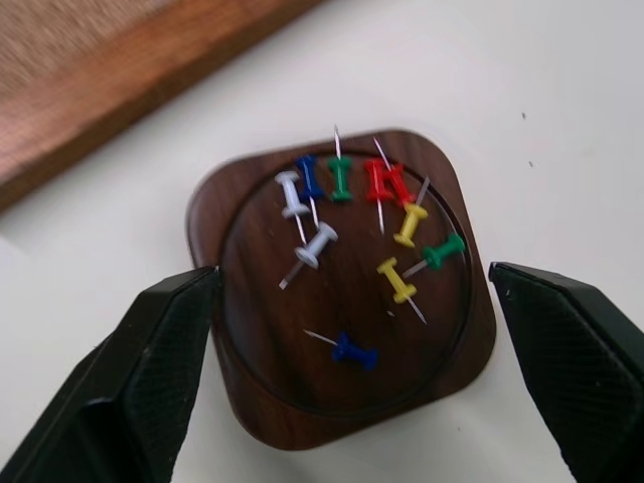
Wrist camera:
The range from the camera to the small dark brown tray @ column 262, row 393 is 12cm.
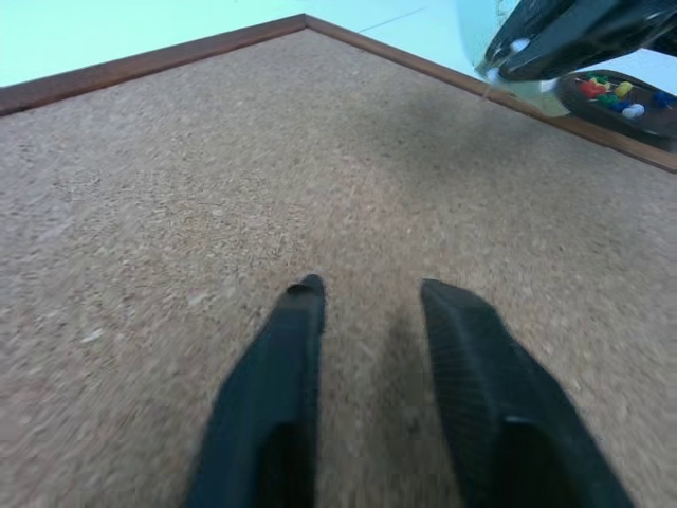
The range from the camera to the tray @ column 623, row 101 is 28cm.
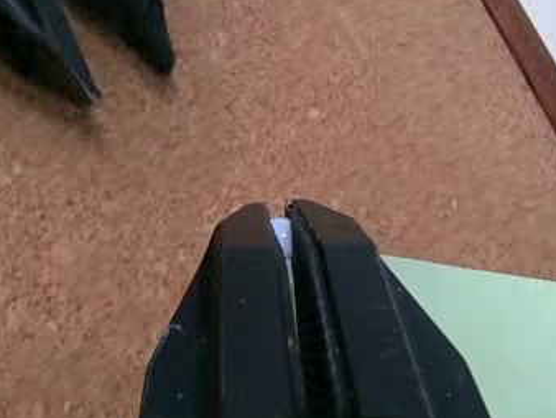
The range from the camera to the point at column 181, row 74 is 18cm.
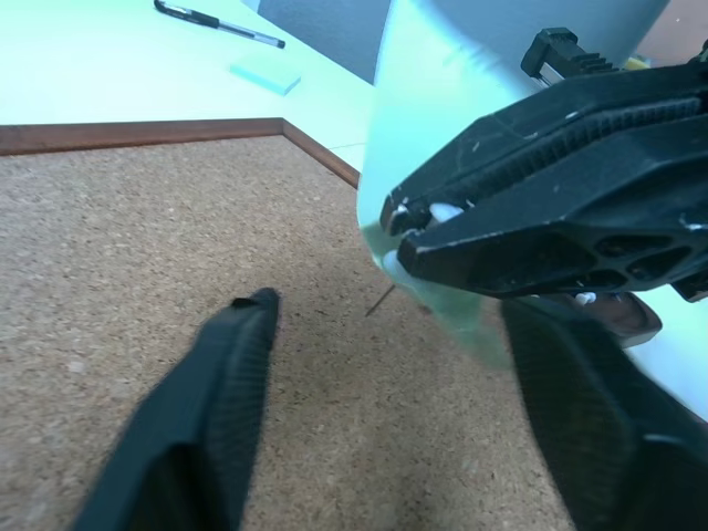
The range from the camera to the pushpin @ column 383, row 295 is 19cm.
